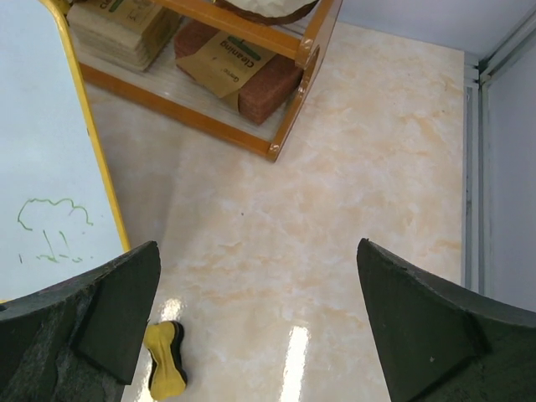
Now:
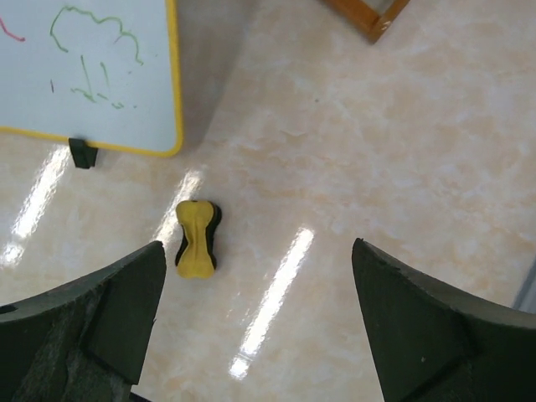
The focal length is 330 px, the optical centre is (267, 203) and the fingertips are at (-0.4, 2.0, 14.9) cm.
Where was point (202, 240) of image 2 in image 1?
[169, 358]
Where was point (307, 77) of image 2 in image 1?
[230, 198]
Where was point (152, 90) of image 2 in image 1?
[103, 242]
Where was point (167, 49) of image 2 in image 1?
[109, 210]
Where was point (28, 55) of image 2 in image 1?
out of view
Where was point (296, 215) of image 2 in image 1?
[249, 313]
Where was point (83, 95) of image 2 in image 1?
[47, 258]
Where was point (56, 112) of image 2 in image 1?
[24, 278]
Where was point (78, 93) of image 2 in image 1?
[43, 258]
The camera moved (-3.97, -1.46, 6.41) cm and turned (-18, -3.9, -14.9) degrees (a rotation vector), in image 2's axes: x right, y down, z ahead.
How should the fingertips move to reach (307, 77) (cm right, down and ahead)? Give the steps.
In image 1: (230, 198)
Lens distortion: small
With the camera's turn undone = (230, 198) rotated by (18, 3.9, 14.9) degrees = (268, 85)
Shift in x = 268 - 307 = -39 px
Pixels from centre = 268 - 267 = 1 px
Depth = (focal length * move right - pixels from centre * move ahead) / shift = (330 * (-3.97) - 1 * 6.41) / (-39) = (-1310.1 - 6.41) / (-39) = -1316.51 / (-39) = 33.8 cm
Right of the camera ≈ 4.1 cm
Down from the camera ≈ -13.1 cm
From the fingertips = (right, down, depth) - fingertips = (4.1, -13.1, 33.8) - (-0.4, 2.0, 14.9) = (4.5, -15.1, 18.9) cm
Between the fingers? no
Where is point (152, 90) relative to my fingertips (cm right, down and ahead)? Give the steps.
In image 1: (103, 242)
Lens distortion: small
With the camera's turn undone = (103, 242) rotated by (18, 3.9, 14.9) degrees = (134, 98)
Shift in x = 134 - 152 = -18 px
Pixels from centre = 134 - 267 = -133 px
Depth = (focal length * move right - pixels from centre * move ahead) / shift = (330 * (-3.97) - (-133) * 6.41) / (-18) = (-1310.1 - (-852.53)) / (-18) = -457.57 / (-18) = 25.4 cm
Right of the camera ≈ -9.0 cm
Down from the camera ≈ -8.8 cm
From the fingertips = (right, down, depth) - fingertips = (-9.0, -8.8, 25.4) - (-0.4, 2.0, 14.9) = (-8.6, -10.8, 10.5) cm
Between the fingers? no
